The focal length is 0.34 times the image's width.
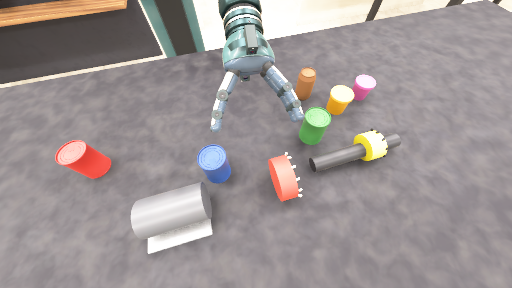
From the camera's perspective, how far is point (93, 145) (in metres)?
0.56

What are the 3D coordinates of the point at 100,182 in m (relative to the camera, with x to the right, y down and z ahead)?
(-0.408, 0.101, 0.498)

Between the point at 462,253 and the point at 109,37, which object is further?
the point at 109,37

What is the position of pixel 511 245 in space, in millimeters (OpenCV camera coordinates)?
(556, 221, 413)

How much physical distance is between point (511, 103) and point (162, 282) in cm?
112.3

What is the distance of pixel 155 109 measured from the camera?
622mm

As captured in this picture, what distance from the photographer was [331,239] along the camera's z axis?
42.4 cm

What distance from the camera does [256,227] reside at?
0.44 m

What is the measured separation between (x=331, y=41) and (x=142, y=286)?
99.5 cm

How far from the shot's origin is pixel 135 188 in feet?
1.60

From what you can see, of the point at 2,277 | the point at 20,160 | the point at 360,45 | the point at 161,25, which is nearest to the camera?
the point at 2,277

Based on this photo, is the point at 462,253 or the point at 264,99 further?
the point at 264,99

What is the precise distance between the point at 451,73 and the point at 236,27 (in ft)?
2.81

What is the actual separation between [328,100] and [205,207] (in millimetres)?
503

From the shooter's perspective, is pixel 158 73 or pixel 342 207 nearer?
pixel 342 207

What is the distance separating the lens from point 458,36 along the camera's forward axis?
2.642 ft

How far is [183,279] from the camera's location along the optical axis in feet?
1.28

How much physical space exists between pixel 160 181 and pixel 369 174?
549 mm

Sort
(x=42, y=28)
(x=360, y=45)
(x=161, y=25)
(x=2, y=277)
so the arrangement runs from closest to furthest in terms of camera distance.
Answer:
(x=2, y=277) < (x=360, y=45) < (x=161, y=25) < (x=42, y=28)

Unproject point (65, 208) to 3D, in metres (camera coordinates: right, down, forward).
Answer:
(-0.467, 0.158, 0.465)

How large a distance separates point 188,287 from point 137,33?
7.248ft

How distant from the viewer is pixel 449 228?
0.43 meters

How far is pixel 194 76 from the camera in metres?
0.70
